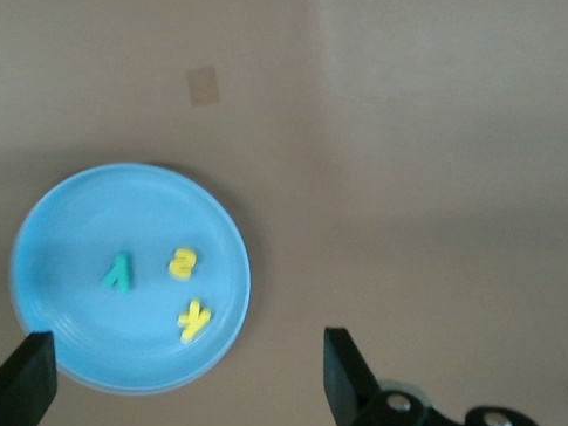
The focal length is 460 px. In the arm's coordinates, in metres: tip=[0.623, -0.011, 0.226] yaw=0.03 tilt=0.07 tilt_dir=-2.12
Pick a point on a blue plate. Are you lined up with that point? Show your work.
Blue plate: at (118, 343)
Spot straight below the gripper: (217, 207)
Gap right in the picture ~ -0.090 m
Gap up in the picture ~ -0.126 m
Picture right, in the arm's axes = (cos(yaw), sin(yaw)) = (cos(0.03), sin(0.03)) = (1.000, 0.030)
Picture up, in the arm's axes = (-sin(yaw), cos(yaw)) = (-0.030, 1.000)
Move = gap right * picture right + gap up * picture up = -0.090 * (1.000, 0.030) + (-0.126) * (-0.030, 1.000) = (-0.086, -0.129) m
Goal = tip + move = (0.623, -0.011) + (-0.086, -0.129) = (0.537, -0.140) m
Distance to move = sqrt((-0.086)**2 + (-0.129)**2) = 0.155 m
Lined up (within 0.02 m)? 0.155 >= 0.02, so no
